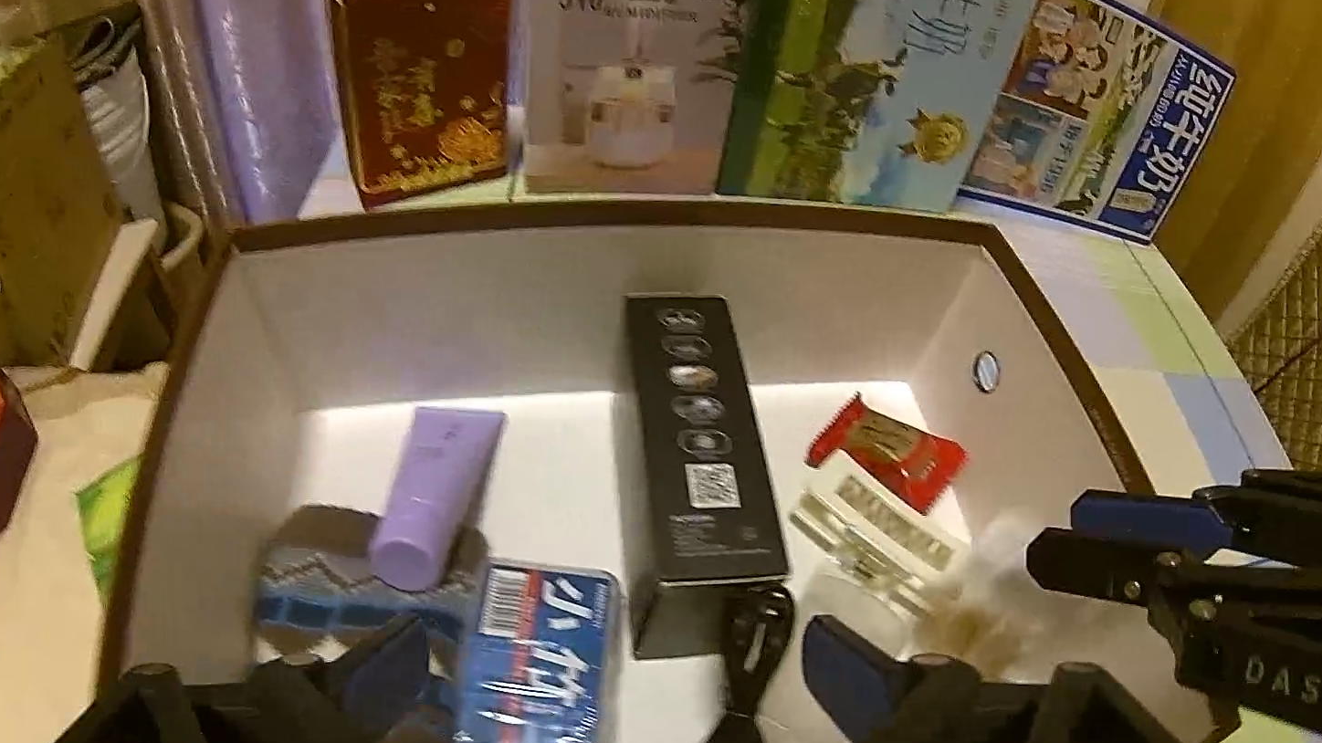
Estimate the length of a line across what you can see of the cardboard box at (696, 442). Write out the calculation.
Physical size ≈ 14.2 cm
Edge pixels: (685, 297), (714, 651)
Apparent size = √((714 − 685)² + (651 − 297)²) = 355 px
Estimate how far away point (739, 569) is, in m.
0.21
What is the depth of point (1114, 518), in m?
0.17
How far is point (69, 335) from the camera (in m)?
0.75
